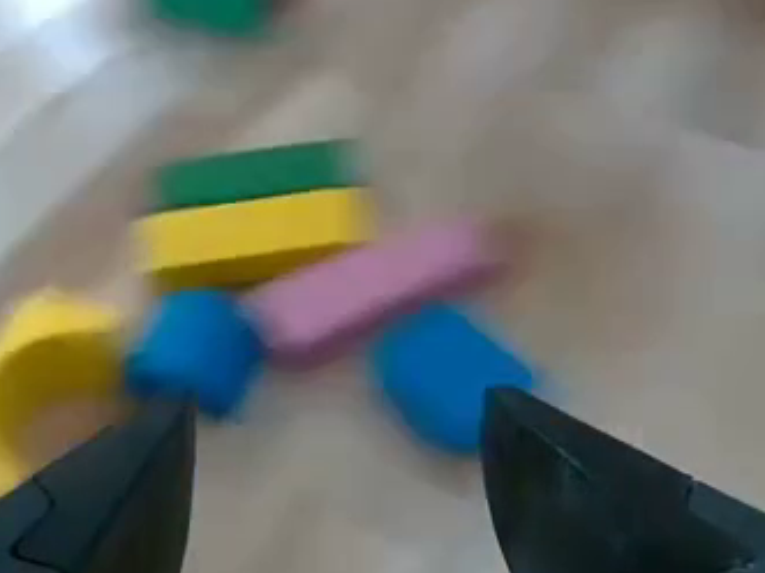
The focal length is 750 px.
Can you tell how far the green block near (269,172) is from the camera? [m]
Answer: 0.274 meters.
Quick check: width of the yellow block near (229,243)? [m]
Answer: 0.028 meters.
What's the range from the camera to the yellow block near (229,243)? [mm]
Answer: 253 millimeters.
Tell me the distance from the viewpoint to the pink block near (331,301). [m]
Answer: 0.239 meters.
